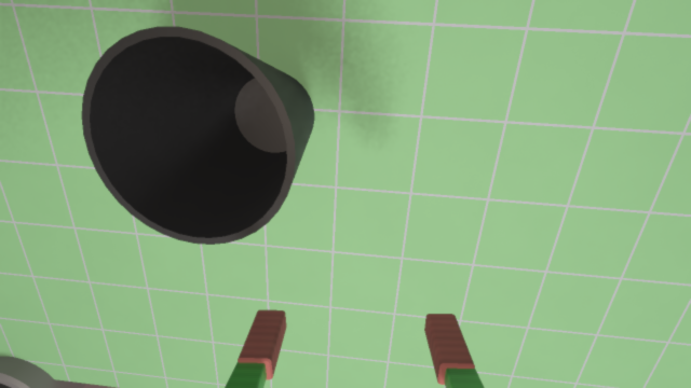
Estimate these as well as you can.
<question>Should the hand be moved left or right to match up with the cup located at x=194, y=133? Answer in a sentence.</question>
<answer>Aligning the TCP with the cup located at x=194, y=133 requires a shift to the left.</answer>
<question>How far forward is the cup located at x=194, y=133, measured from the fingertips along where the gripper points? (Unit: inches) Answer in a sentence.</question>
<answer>The remaining forward travel before the fingers are even with the cup located at x=194, y=133 is 3.3 inches.</answer>
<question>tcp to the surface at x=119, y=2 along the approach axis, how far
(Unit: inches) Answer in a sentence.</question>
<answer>Only counting the approach direction, the surface at x=119, y=2 is forward of the fingertip plane by 5.4 inches.</answer>
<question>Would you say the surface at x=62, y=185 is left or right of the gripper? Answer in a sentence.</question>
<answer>To line up with the surface at x=62, y=185, the gripper must shift left.</answer>
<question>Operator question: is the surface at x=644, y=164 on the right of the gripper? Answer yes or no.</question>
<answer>Yes</answer>
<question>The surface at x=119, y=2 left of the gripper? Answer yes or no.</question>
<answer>Yes</answer>
